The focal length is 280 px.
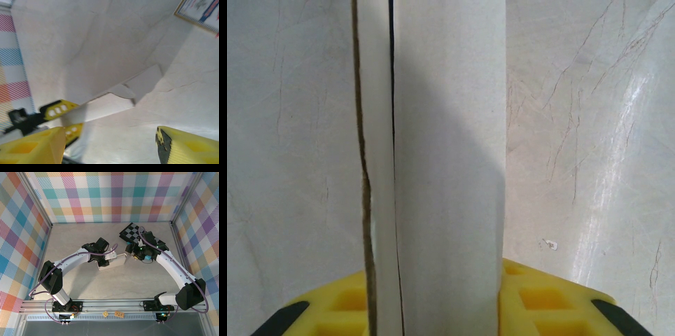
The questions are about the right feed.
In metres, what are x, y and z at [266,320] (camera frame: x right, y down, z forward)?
(-0.143, 0.120, 0.215)

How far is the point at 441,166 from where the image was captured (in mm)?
64

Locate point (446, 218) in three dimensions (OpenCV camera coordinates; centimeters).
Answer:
(0.0, 1.2, 6.5)

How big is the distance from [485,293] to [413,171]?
0.034 metres

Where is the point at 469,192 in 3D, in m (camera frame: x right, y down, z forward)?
(0.005, 0.006, 0.065)

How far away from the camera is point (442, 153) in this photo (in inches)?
2.52

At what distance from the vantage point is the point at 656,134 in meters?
0.183

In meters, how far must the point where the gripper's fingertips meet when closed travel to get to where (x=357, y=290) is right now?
0.033

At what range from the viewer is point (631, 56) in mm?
182

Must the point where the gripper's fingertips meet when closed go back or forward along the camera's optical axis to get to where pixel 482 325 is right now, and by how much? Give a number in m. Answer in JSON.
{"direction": "back", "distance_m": 0.027}

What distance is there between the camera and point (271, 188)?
21.1cm

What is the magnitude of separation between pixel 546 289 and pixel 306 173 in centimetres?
19.2

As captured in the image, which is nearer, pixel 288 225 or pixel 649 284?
pixel 649 284

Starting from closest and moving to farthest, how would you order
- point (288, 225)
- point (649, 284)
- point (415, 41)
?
point (415, 41)
point (649, 284)
point (288, 225)

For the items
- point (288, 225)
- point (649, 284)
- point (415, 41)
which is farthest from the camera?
point (288, 225)

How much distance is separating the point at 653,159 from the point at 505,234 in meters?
0.112

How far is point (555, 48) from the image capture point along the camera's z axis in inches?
7.35

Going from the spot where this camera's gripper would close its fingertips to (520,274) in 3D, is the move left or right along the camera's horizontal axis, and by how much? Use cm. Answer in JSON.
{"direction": "right", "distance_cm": 2.0}

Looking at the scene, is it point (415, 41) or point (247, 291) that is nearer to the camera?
point (415, 41)

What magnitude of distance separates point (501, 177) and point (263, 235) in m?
0.221

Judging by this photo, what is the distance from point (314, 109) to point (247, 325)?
180 mm

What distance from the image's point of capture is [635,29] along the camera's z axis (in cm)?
18.1

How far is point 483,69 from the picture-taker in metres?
0.064

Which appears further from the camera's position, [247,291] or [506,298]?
[247,291]

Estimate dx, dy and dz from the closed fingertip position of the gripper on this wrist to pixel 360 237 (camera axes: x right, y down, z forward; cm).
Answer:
(-6.6, 1.6, 11.2)

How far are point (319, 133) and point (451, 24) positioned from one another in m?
0.172

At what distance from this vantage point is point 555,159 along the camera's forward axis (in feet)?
0.622
